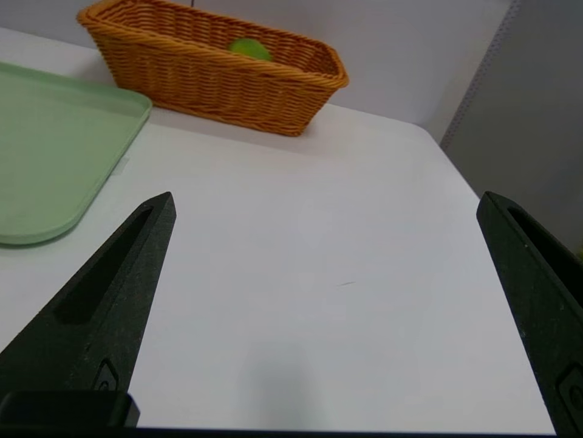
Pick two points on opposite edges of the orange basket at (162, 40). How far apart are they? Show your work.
True size ≈ 25.3 cm
Edge pixels: (91, 35), (330, 96)
Size in the image = sqrt((330 - 91)^2 + (96 - 35)^2) = 247 px
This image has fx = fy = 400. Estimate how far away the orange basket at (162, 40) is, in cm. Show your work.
Distance from the camera = focal length * true size / size in the image = 400 * 25.3 / 247 = 41.0 cm
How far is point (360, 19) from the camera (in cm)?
56.4
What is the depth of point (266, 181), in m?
0.387
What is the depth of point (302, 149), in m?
0.466
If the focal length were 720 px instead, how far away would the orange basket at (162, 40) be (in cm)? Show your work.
Distance from the camera = focal length * true size / size in the image = 720 * 25.3 / 247 = 73.7 cm
